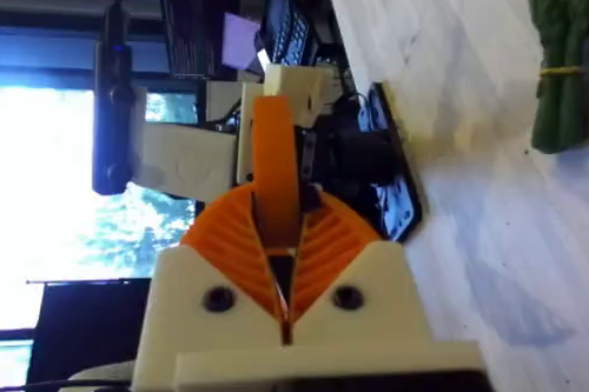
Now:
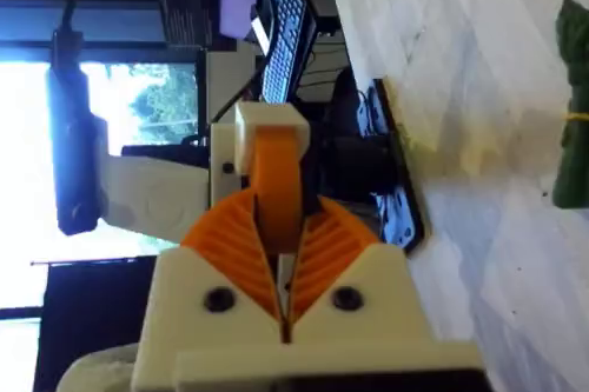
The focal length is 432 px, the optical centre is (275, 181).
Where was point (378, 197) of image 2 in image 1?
[379, 188]
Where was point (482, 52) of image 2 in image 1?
[470, 42]
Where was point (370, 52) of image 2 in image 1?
[370, 59]
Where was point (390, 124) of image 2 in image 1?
[389, 120]
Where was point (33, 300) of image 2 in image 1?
[28, 322]
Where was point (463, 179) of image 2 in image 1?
[457, 157]
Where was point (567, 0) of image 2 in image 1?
out of view
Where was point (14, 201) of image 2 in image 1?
[12, 223]
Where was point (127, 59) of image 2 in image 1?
hidden
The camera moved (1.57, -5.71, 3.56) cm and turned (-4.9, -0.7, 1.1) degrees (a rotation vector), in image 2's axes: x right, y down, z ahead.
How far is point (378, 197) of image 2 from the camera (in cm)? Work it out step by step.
In image 1: (379, 188)
Lens distortion: small
With the camera's turn undone = (379, 188) rotated by (4.9, 0.7, -1.1) degrees = (385, 149)
Parallax in y = 149 - 197 = -48 px
Pixels from centre = 149 - 181 = -32 px
Depth = (focal length * move down - pixels from centre * move ahead) / parallax = (432 * (-5.71) - (-32) * 3.56) / (-48) = (-2466.72 - (-113.92)) / (-48) = -2352.8 / (-48) = 49.0 cm
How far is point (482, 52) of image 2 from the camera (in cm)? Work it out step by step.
In image 1: (470, 42)
Lens distortion: small
With the camera's turn undone = (470, 42) rotated by (4.9, 0.7, -1.1) degrees = (480, -5)
Parallax in y = -5 - 52 = -57 px
Pixels from centre = -5 - 181 = -186 px
Depth = (focal length * move down - pixels from centre * move ahead) / parallax = (432 * (-5.71) - (-186) * 3.56) / (-57) = (-2466.72 - (-662.16)) / (-57) = -1804.56 / (-57) = 31.7 cm
